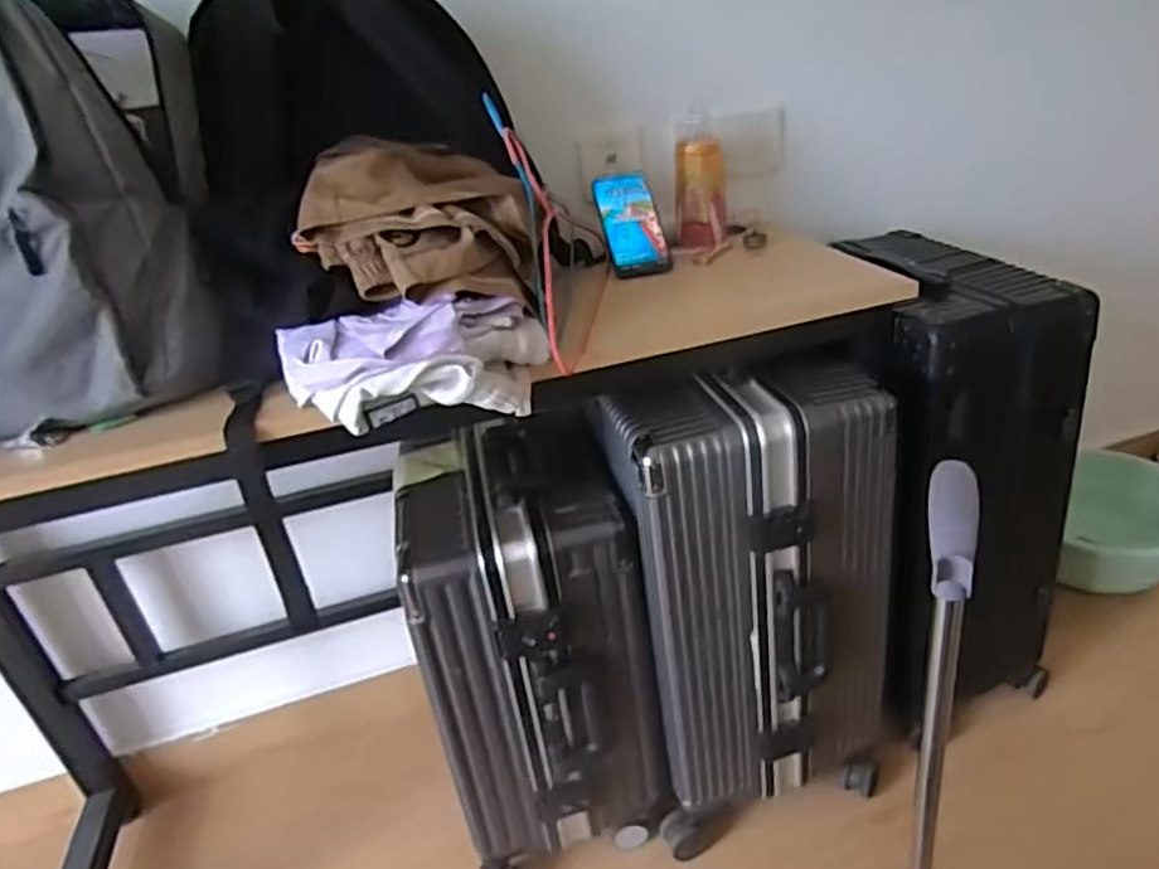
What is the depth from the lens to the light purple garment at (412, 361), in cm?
69.8
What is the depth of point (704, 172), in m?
1.008
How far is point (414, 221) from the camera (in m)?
0.694
